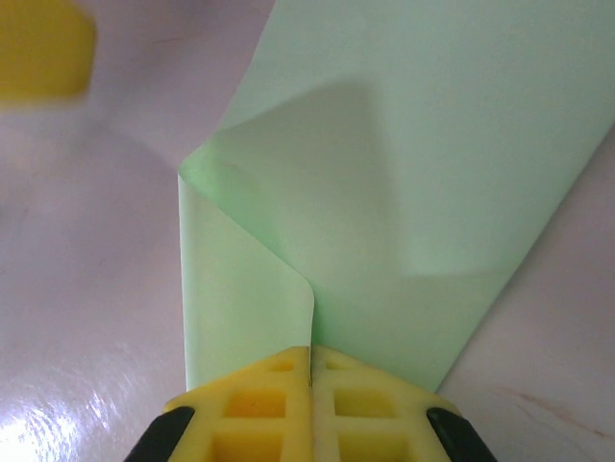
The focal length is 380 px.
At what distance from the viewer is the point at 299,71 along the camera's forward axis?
0.112 meters

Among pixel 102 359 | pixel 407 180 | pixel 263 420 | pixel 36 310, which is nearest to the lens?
pixel 263 420

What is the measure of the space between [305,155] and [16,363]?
17.5 cm

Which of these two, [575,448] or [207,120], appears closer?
[575,448]

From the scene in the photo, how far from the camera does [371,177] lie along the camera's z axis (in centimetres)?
9.5

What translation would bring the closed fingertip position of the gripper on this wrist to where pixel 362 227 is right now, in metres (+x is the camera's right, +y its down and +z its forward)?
(0.013, -0.034, 0.001)

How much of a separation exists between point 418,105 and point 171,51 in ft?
0.342

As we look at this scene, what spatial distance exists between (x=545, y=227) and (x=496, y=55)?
0.131 feet

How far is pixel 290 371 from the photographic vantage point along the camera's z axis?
78mm

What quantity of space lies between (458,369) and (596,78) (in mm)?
64

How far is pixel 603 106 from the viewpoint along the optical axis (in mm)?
72

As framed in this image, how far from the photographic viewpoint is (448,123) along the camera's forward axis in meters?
0.087

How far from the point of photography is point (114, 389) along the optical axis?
0.449ft

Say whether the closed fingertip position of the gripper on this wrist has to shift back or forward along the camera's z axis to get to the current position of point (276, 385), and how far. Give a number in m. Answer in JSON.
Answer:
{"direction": "back", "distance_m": 0.022}

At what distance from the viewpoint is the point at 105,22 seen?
0.575 ft

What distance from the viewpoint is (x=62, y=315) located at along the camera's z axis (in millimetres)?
161

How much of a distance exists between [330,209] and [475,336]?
4.6 centimetres

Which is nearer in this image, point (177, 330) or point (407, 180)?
point (407, 180)

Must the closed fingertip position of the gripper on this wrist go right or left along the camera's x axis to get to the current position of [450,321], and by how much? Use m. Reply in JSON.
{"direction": "right", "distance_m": 0.030}

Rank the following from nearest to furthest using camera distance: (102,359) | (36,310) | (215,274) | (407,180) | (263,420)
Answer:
1. (263,420)
2. (407,180)
3. (215,274)
4. (102,359)
5. (36,310)

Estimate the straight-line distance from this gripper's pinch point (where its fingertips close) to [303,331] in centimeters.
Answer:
0.9

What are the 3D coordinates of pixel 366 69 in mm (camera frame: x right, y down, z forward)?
(16, -43, 100)

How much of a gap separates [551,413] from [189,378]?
0.316ft

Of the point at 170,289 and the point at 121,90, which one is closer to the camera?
the point at 170,289

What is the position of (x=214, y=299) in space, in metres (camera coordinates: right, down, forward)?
(-0.028, 0.021, 0.117)

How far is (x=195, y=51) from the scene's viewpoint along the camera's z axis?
5.44 inches

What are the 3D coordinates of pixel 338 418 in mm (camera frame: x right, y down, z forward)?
(5, 30, 61)
